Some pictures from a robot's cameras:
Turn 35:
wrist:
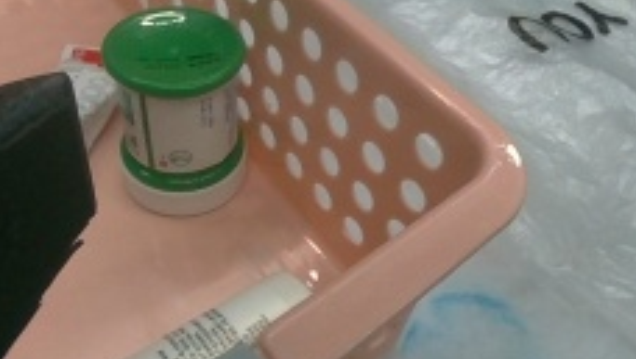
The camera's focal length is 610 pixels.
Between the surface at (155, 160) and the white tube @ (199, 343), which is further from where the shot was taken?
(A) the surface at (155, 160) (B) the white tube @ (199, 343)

(A)

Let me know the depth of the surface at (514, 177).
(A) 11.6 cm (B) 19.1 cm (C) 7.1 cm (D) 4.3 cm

(A)

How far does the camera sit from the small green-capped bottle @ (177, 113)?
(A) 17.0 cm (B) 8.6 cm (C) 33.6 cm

(A)

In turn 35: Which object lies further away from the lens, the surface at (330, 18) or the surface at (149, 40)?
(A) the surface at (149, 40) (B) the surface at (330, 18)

(A)

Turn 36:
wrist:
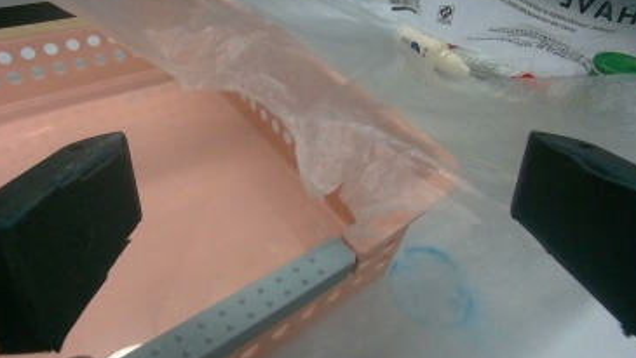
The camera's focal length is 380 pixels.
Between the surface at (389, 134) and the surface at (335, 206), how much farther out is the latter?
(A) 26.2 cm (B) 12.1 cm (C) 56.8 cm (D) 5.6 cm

(D)

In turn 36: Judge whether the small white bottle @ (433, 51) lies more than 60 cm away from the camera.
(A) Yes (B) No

(B)

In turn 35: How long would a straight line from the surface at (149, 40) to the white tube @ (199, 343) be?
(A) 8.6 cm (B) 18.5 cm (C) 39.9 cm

(A)

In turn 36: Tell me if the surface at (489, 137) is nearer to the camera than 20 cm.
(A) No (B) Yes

(A)

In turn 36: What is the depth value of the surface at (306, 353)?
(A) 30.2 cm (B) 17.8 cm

(B)

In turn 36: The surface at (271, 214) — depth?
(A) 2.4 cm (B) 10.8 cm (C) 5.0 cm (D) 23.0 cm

(D)

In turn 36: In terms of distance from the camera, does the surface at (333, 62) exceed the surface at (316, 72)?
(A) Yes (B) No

(A)

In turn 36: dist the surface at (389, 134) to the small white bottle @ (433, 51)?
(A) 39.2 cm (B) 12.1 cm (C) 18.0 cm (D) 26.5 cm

(D)

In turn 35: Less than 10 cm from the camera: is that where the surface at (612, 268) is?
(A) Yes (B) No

(B)

